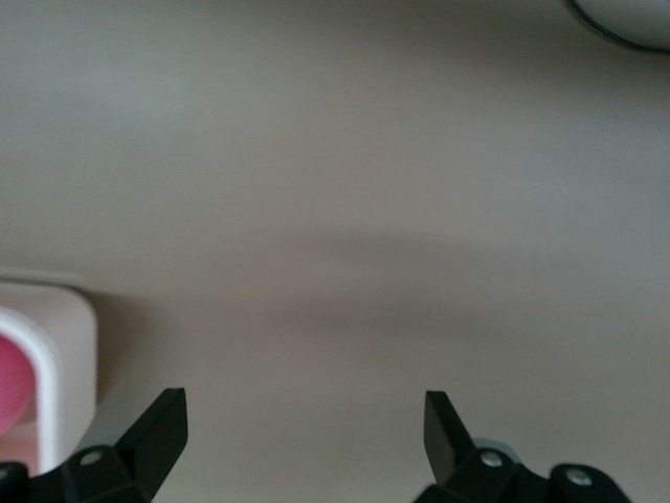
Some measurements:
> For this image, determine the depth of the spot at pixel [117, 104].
approximately 43.3cm
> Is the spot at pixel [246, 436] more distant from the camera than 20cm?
yep
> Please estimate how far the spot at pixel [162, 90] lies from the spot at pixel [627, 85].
approximately 55.0cm
